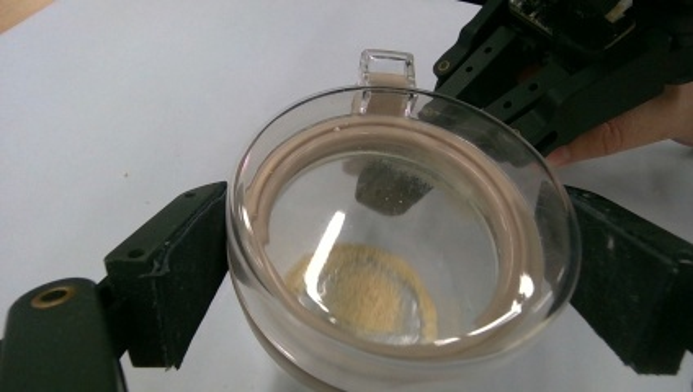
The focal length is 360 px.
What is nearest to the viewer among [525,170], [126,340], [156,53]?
[126,340]

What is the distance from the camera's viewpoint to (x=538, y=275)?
80mm

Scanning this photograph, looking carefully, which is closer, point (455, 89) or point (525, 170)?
point (525, 170)

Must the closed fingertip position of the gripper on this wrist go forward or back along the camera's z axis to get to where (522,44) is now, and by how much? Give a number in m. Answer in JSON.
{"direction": "forward", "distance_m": 0.029}

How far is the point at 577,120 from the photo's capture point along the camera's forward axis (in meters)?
0.122

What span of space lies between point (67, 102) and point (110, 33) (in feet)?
0.254

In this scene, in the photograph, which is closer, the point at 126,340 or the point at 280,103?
the point at 126,340

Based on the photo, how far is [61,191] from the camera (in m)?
0.192

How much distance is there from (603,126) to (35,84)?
0.328m

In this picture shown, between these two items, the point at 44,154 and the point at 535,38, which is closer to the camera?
the point at 535,38

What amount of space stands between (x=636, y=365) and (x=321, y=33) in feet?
0.948

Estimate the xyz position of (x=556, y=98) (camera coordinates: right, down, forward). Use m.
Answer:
(0.070, -0.033, 0.118)

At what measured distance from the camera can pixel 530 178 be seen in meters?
0.092

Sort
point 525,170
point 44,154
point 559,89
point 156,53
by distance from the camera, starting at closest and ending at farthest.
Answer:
point 525,170 < point 559,89 < point 44,154 < point 156,53

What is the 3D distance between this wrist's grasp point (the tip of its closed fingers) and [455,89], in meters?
0.068

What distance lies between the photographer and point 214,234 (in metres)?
0.087

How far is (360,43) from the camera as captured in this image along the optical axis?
0.943 feet

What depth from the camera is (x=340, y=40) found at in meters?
0.289

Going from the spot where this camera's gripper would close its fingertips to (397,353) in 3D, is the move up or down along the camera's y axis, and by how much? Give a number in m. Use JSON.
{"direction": "down", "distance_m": 0.029}

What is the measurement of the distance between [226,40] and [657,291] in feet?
0.973

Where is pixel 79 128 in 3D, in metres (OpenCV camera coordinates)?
(-0.165, -0.042, 0.218)

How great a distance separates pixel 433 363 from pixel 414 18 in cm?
31.2

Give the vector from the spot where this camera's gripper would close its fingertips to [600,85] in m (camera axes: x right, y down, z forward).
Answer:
(0.073, -0.038, 0.003)

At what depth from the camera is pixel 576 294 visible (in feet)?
0.280

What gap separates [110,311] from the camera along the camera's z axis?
6.3 centimetres

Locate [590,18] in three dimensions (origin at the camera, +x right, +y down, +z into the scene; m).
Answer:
(0.081, -0.059, 0.117)

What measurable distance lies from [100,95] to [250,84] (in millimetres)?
98
